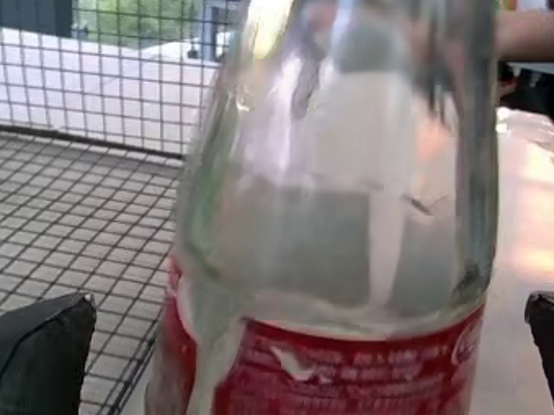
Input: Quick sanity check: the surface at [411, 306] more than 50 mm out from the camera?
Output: Yes
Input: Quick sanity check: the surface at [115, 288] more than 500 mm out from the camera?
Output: No
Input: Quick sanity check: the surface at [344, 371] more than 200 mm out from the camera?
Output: No
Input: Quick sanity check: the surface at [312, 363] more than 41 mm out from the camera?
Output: Yes
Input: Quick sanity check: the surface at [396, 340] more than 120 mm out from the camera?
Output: No
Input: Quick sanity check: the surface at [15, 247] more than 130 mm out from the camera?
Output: Yes
